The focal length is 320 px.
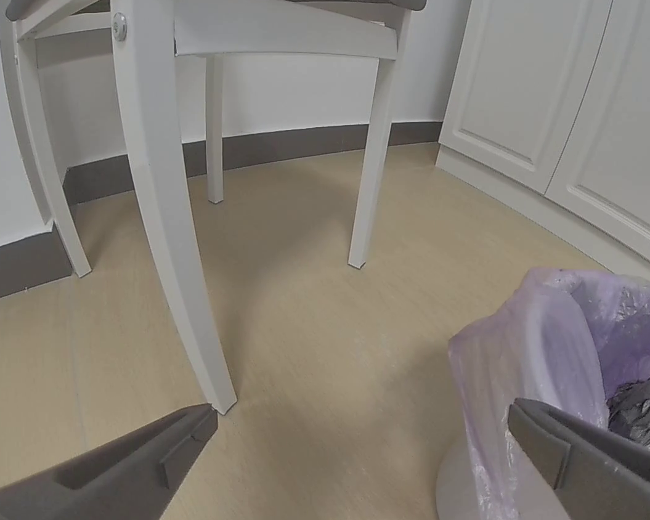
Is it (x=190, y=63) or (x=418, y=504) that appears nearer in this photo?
(x=418, y=504)

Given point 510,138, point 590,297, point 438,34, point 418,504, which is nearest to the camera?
point 590,297

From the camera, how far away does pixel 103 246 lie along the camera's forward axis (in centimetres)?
55.7

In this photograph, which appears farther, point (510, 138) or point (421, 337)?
point (510, 138)

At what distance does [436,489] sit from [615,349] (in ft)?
0.744

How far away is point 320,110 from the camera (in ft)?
3.011

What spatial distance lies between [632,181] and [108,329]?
3.514ft

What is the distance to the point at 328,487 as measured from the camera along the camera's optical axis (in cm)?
29.1

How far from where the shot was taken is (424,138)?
1.237m

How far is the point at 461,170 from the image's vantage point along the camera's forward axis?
0.958 meters

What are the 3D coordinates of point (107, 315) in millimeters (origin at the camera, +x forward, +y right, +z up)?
(435, -332, -85)

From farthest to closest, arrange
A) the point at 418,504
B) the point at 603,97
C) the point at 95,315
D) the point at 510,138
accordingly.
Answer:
the point at 510,138 → the point at 603,97 → the point at 95,315 → the point at 418,504

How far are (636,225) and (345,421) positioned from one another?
2.581ft

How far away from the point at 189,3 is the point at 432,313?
19.52 inches

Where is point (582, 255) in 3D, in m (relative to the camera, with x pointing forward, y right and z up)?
(0.685, 0.676, 0.009)

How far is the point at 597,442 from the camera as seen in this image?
0.165 ft

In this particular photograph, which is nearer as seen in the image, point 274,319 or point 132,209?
point 274,319

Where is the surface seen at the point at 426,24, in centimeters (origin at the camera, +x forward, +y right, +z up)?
(90.0, 33.4, 81.1)

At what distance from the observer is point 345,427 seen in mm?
346

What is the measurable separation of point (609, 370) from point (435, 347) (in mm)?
253

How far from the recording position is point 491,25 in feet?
2.259

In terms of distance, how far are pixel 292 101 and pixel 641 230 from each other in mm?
975

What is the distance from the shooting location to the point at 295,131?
90.9 centimetres
